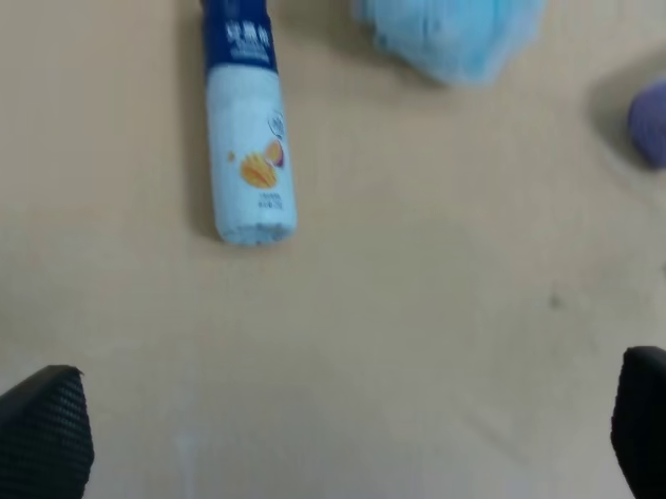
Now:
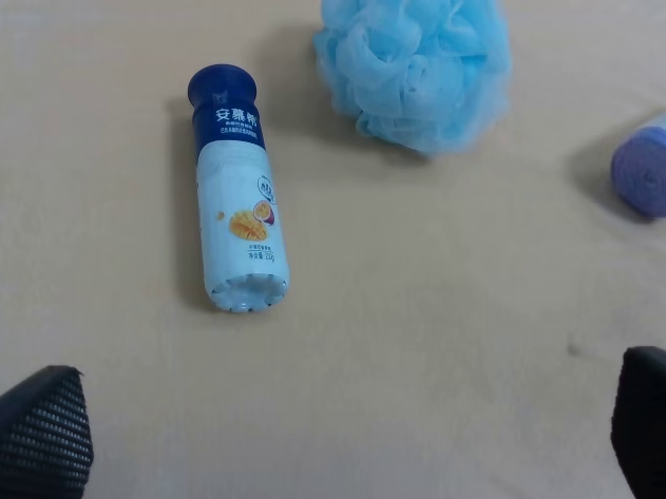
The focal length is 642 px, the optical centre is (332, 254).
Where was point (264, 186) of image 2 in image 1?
[275, 122]
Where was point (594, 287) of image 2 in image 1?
[588, 237]
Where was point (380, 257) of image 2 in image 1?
[386, 194]
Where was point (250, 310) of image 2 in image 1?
[258, 243]
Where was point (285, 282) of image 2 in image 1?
[292, 226]
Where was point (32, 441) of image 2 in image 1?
on the gripper
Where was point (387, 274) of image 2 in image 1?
[391, 213]
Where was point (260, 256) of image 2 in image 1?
[269, 205]
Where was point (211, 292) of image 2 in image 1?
[222, 234]
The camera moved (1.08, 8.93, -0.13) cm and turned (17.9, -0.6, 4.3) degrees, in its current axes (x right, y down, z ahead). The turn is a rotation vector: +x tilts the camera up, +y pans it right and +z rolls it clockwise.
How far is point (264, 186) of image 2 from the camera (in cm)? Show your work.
Match in image 1: (275, 122)
Lens distortion: small
Without the rotation = (275, 122) rotated by (-17.9, 0.6, -4.3) degrees = (280, 329)
Shift in y = 329 - 186 = 143 px
Pixels from centre = 329 - 254 = 75 px
Depth = (focal length × move down - pixels from centre × move ahead) / shift = (642 × 8.93 - 75 × (-0.13)) / 143 = (5733.06 - (-9.75)) / 143 = 5742.81 / 143 = 40.2 cm
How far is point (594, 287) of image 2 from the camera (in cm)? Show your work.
Match in image 1: (588, 237)
Lens distortion: small
Without the rotation = (588, 237) rotated by (-17.9, 0.6, -4.3) degrees = (611, 422)
Shift in y = 422 - 287 = 135 px
Pixels from centre = 422 - 254 = 168 px
Depth = (focal length × move down - pixels from centre × move ahead) / shift = (642 × 8.93 - 168 × (-0.13)) / 135 = (5733.06 - (-21.84)) / 135 = 5754.9 / 135 = 42.6 cm
